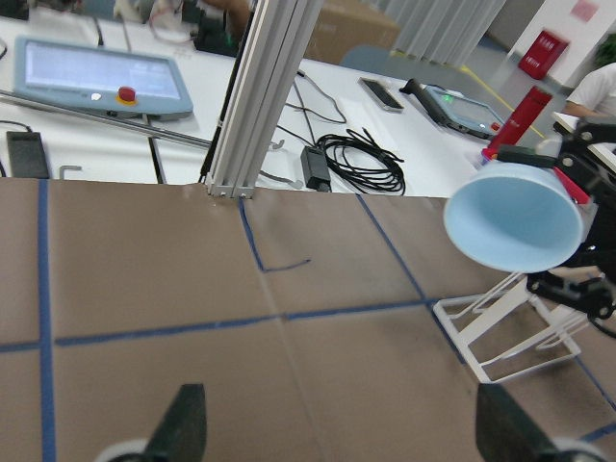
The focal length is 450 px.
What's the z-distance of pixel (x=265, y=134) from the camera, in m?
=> 0.564 m
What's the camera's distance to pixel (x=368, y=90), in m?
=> 1.026 m
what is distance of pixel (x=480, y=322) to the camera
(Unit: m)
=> 0.571 m
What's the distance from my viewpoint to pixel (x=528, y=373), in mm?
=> 604 mm
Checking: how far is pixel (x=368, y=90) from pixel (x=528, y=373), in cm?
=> 68.7 cm
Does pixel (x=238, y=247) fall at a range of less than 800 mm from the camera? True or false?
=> true
